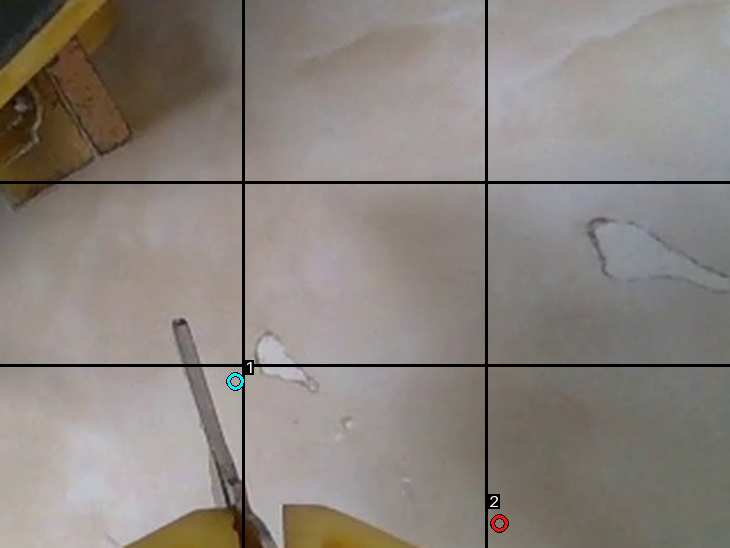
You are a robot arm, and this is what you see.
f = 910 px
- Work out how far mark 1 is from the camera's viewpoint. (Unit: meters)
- Along the camera's viewing axis, mark 1 is 0.137 meters out.
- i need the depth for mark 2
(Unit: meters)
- The picture puts mark 2 at a depth of 0.116 meters.
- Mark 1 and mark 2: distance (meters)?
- Mark 2 lies at a distance from mark 1 of about 0.044 meters.
